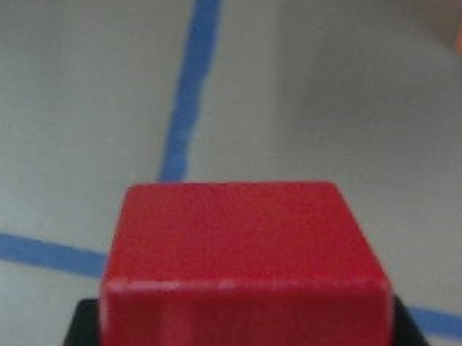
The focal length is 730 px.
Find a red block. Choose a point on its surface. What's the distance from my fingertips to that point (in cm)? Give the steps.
Where the fingertips would meet: at (235, 334), depth ≈ 16.0 cm
Red block: at (246, 294), depth ≈ 12.7 cm
Ahead = object depth - fingertip depth = 12.7 - 16.0 = -3.3 cm
Right of the fingertips ≈ 0.0 cm
Down from the fingertips ≈ -1.9 cm
Distance = √(ahead² + right² + down²) = √((-3.3)² + 0.0² + (-1.9)²) = 3.8 cm
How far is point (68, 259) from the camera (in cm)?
26.1
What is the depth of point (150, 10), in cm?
24.2
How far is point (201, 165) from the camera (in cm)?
25.1
